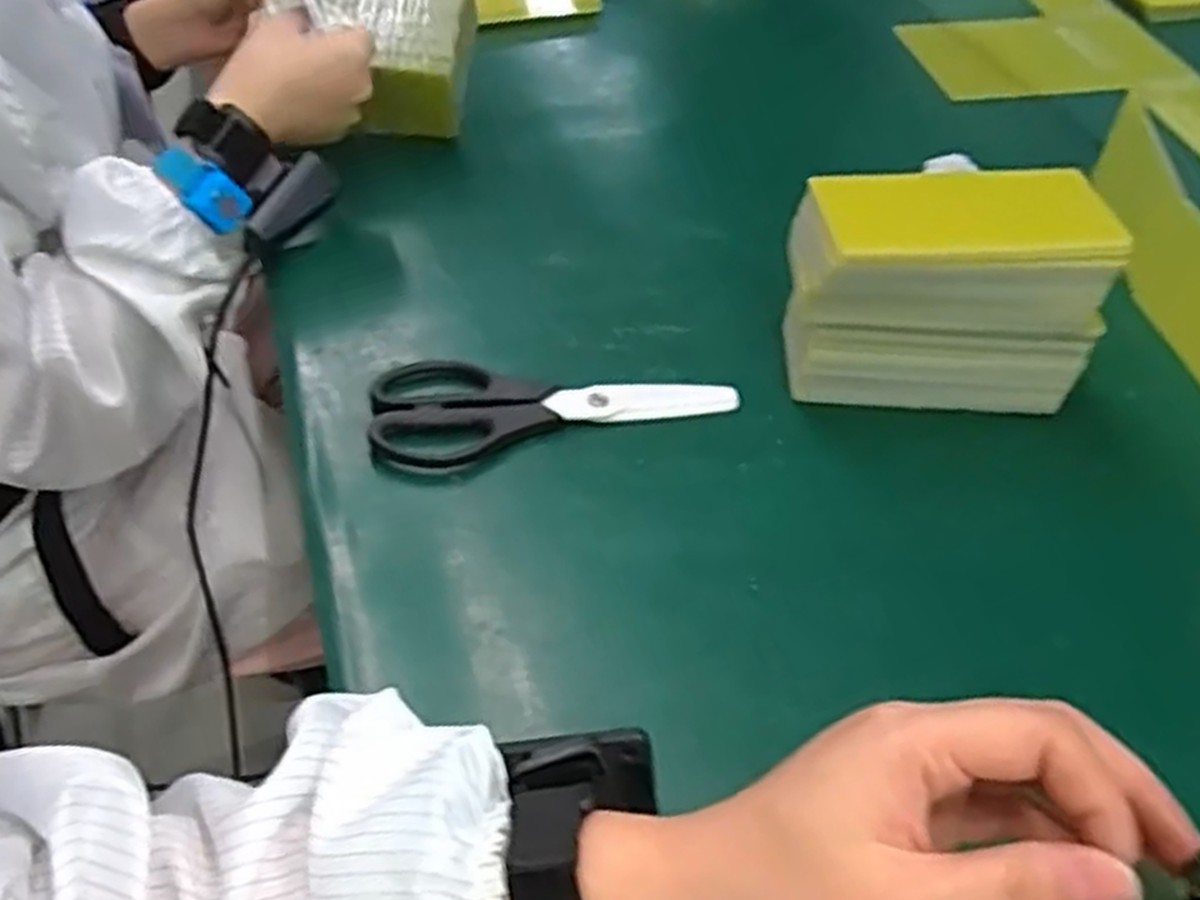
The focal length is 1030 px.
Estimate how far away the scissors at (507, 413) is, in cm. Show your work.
Opposite edges: (371, 408), (738, 408)
Actual size across the line of sight ≈ 20.1 cm
Size in pixels = 738 - 371 = 367 px
Depth = focal length · actual size / size in pixels = 1030 · 20.1 / 367 = 56.4 cm
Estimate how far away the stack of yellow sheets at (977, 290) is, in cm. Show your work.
Opposite edges: (785, 250), (1132, 250)
Actual size across the line of sight ≈ 18.6 cm
Size in pixels = 1132 - 785 = 347 px
Depth = focal length · actual size / size in pixels = 1030 · 18.6 / 347 = 55.2 cm
